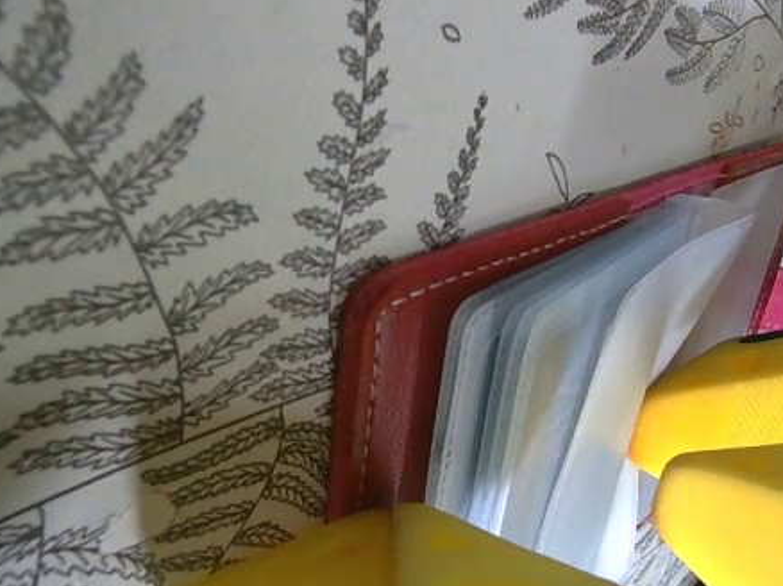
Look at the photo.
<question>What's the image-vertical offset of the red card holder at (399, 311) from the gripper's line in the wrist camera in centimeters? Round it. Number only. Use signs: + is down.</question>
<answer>-4</answer>
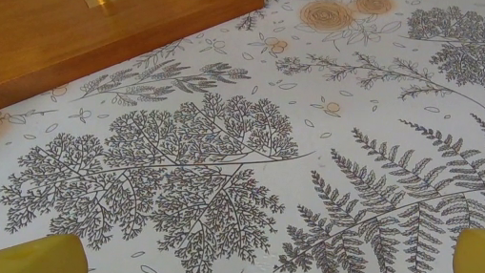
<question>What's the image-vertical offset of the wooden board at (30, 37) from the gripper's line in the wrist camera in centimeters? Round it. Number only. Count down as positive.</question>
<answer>-1</answer>
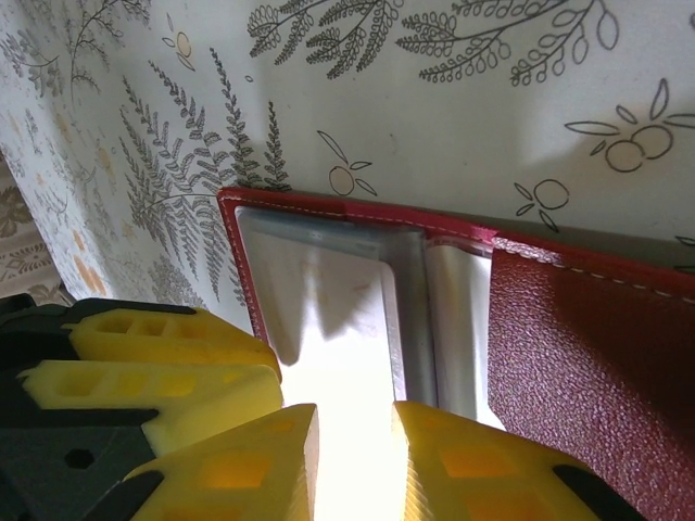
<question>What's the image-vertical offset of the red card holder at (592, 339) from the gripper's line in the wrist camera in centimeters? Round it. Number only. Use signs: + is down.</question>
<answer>-3</answer>
